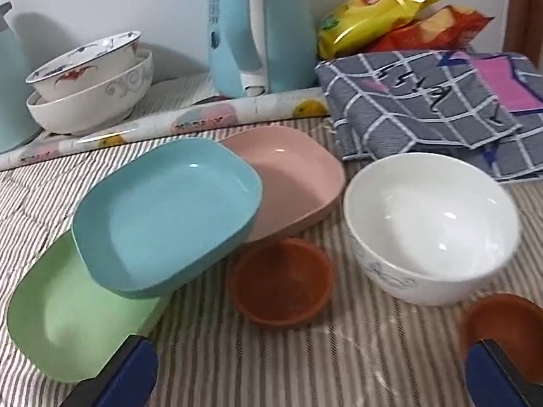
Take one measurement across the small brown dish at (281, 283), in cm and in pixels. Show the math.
True size ≈ 7.2 cm
Edges: (227, 292), (335, 274)
Size in the image = sqrt((335 - 227)^2 + (292 - 274)^2) = 109 px
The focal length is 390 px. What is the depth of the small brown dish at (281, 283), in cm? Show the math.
Depth = focal length * true size / size in the image = 390 * 7.2 / 109 = 25.8 cm
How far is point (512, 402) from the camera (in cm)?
7.7
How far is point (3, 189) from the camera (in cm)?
41.1
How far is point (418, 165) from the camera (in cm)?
29.3
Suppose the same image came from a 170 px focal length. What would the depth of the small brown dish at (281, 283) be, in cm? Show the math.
Depth = focal length * true size / size in the image = 170 * 7.2 / 109 = 11.2 cm
